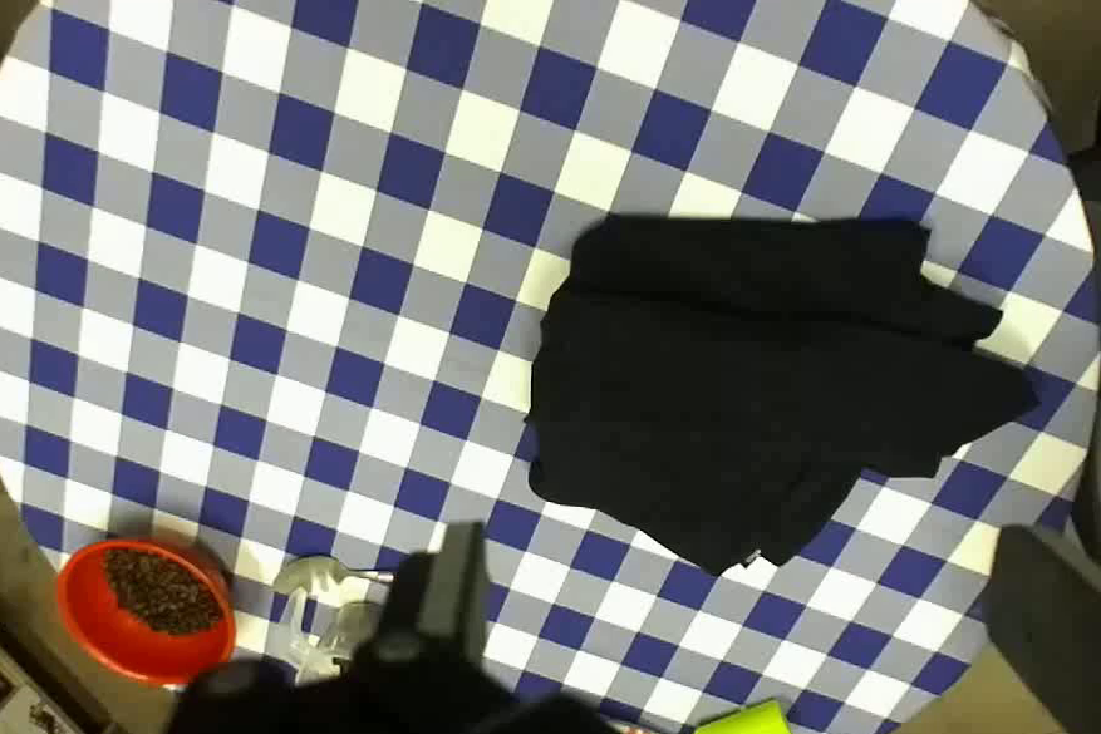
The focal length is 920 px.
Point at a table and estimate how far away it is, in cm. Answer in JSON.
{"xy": [309, 314], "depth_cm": 74.1}
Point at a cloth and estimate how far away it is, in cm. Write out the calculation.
Pixel: (760, 390)
Opposite edges: (530, 393), (1037, 399)
Apparent size = √((1037 - 530)² + (399 - 393)²) = 507 px
Physical size ≈ 37.8 cm
Distance from the camera = focal length · physical size / apparent size = 920 · 37.8 / 507 = 68.6 cm
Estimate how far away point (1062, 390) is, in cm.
69.6
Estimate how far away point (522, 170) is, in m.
0.666
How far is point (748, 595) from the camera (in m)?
0.821
